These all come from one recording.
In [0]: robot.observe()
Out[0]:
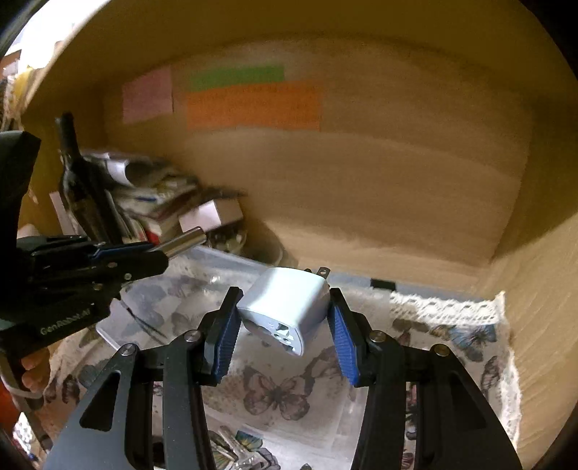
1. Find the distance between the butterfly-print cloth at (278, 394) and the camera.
about 180 mm
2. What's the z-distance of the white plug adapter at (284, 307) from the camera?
about 94 mm
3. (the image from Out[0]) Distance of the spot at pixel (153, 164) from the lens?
about 308 mm
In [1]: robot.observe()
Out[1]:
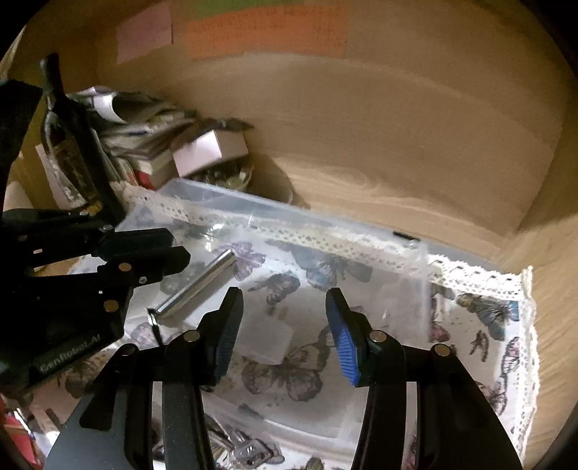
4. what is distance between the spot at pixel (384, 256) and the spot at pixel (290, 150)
about 175 mm
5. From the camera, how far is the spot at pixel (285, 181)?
about 312 mm
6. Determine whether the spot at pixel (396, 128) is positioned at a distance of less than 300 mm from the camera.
yep
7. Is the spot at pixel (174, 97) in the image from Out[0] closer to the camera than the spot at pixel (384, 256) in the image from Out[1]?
nope
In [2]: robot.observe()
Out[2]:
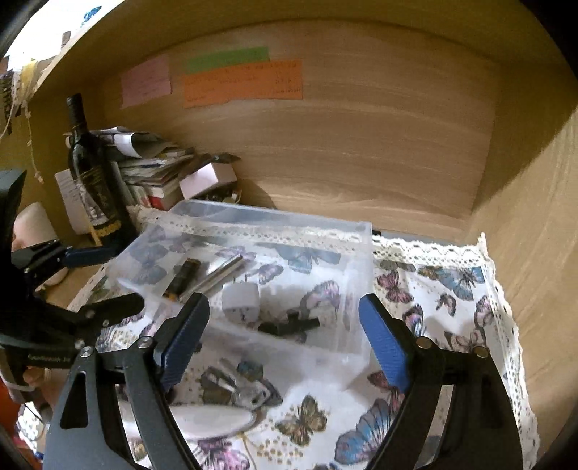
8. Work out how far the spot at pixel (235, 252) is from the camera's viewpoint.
about 312 mm
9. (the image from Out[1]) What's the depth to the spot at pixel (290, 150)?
about 278 mm
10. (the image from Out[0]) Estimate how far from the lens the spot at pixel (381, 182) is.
about 269 mm
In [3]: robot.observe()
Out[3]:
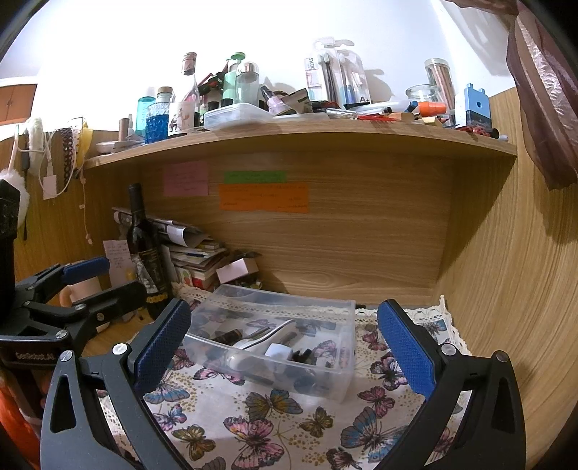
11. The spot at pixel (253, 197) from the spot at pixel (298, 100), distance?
about 299 mm
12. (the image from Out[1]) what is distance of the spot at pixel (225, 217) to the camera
about 248 mm
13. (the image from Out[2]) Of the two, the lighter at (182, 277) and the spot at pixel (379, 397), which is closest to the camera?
the spot at pixel (379, 397)
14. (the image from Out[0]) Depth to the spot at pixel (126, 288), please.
about 270 mm
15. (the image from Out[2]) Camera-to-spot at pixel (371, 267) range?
about 185 mm
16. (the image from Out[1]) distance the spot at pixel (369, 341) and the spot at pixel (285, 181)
about 270 mm
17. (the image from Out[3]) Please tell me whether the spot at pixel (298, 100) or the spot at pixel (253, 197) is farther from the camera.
the spot at pixel (253, 197)
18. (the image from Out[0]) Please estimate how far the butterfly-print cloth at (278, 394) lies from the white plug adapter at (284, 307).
about 153 mm
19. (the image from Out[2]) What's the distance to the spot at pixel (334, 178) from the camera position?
about 347 mm
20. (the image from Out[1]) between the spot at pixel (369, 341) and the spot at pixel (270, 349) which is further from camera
the spot at pixel (270, 349)
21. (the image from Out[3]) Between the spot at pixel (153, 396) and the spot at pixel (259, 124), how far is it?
about 394 mm
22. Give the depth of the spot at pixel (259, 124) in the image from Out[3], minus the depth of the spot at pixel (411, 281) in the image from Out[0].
-102 mm
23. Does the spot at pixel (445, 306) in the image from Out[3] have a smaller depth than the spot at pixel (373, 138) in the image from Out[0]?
nope
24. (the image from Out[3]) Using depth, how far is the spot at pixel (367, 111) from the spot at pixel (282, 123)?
about 108 mm
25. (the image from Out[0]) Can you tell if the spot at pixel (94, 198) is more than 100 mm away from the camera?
yep
